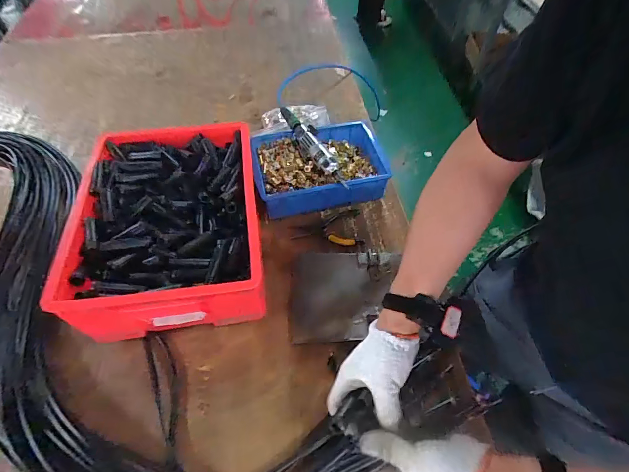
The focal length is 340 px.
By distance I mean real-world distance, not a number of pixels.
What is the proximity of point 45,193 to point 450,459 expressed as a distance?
2.949 ft

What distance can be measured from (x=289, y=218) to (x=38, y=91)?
93.5cm

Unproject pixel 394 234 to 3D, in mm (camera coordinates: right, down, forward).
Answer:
(179, -4, 748)

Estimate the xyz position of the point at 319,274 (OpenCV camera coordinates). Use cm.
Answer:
(1.1, 7.5, 67.4)

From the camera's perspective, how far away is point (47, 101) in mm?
1063

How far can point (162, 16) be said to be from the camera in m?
1.428

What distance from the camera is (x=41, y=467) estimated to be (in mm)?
501

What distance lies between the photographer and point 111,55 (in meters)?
1.151

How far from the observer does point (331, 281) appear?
2.172 ft

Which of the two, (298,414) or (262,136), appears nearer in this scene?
(298,414)

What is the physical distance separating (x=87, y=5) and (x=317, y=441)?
1865mm

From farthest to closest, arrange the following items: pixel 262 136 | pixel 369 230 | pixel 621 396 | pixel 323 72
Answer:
1. pixel 323 72
2. pixel 262 136
3. pixel 369 230
4. pixel 621 396

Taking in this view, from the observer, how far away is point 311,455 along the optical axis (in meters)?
0.480

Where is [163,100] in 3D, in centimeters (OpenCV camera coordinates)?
(-42.9, -38.6, 97.4)

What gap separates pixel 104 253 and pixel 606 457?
80.5 cm

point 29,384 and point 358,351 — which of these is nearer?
point 358,351

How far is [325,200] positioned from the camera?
752mm

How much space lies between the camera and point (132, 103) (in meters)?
1.048

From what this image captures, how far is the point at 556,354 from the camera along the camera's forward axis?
17.11 inches

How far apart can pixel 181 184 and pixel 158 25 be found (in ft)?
4.048

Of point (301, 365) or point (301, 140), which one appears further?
point (301, 140)

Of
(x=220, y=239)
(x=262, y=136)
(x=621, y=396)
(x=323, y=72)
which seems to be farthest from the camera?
(x=323, y=72)

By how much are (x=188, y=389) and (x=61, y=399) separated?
0.187 m
